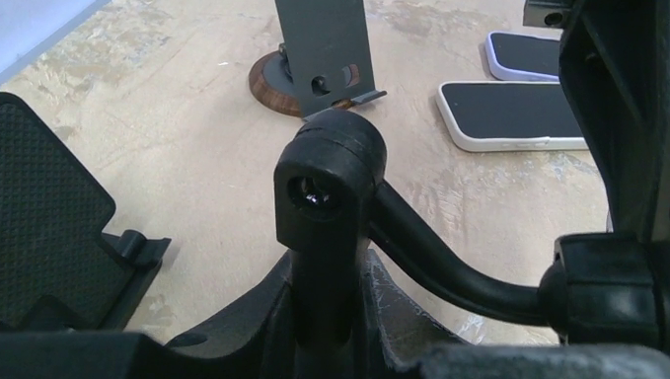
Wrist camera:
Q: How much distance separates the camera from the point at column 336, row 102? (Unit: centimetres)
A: 32.5 centimetres.
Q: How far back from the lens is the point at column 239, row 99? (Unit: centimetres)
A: 33.3 centimetres.
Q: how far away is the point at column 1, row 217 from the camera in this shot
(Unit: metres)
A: 0.159 metres.
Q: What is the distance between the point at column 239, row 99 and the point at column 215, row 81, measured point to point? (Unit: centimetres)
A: 3.2 centimetres.
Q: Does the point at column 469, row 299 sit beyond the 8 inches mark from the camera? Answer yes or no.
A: No.
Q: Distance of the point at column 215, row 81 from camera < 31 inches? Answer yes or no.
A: Yes.
